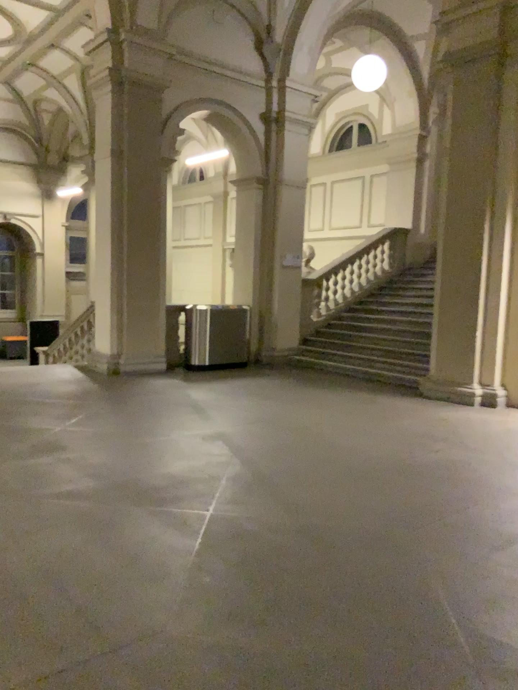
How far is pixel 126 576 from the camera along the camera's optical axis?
2.62m

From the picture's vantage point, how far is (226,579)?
2641 millimetres

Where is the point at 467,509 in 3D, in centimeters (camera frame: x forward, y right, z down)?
(359, 130, 107)

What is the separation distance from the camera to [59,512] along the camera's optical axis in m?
3.31

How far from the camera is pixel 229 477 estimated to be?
4.03 metres

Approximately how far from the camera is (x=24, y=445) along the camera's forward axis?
15.0ft

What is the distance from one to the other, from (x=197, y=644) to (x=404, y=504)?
189 centimetres

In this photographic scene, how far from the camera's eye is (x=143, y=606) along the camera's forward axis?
7.87 feet

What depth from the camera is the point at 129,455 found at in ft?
14.5

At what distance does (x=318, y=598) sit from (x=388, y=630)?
34 cm

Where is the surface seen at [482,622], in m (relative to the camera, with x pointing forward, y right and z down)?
(2.38, 0.93, 1.18)

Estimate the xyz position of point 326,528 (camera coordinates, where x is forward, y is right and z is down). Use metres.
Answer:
(3.25, 0.39, 1.08)

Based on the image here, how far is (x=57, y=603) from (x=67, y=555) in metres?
0.42

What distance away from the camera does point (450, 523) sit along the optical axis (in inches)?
133

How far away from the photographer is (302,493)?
3777 millimetres
